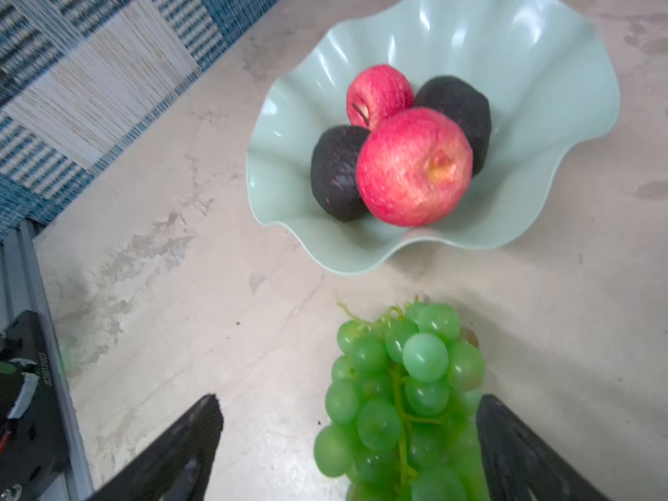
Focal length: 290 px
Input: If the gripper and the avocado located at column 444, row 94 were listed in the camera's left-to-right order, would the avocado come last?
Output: Yes
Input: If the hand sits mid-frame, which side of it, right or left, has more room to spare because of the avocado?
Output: Left
